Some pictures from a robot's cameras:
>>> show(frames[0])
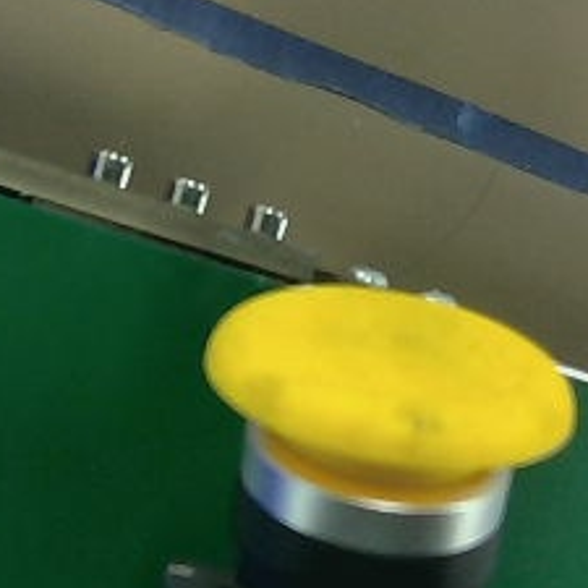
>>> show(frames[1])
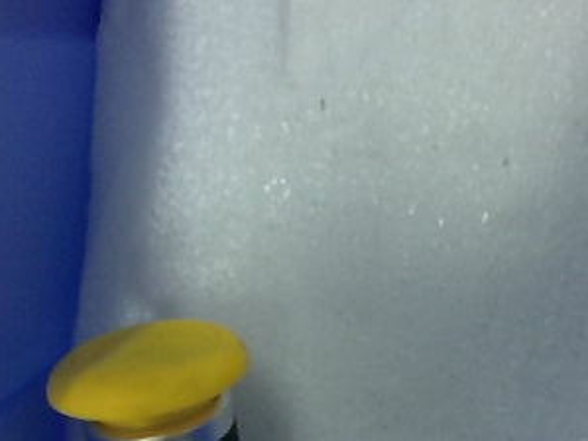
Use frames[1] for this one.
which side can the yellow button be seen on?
left
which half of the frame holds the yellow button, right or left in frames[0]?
right
